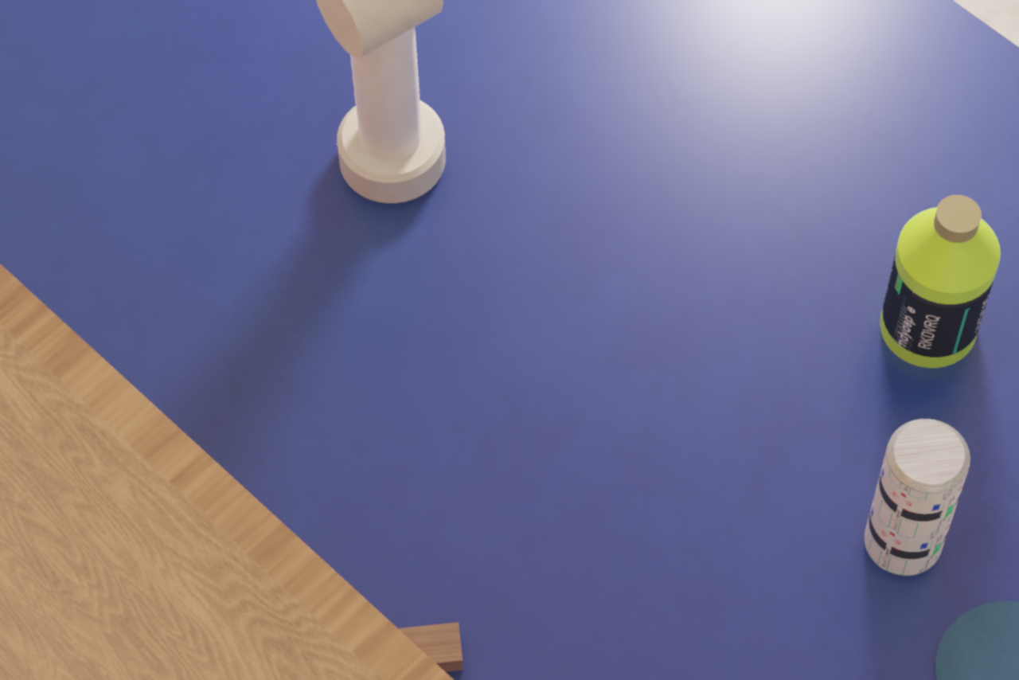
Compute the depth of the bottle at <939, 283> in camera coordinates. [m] 1.69 metres
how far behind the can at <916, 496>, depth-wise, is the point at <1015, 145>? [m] 0.28 metres
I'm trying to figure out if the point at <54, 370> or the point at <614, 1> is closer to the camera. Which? the point at <54, 370>
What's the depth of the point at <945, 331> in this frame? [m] 1.73 metres
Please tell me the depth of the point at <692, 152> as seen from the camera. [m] 1.87 metres
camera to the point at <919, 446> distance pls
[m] 1.59 metres
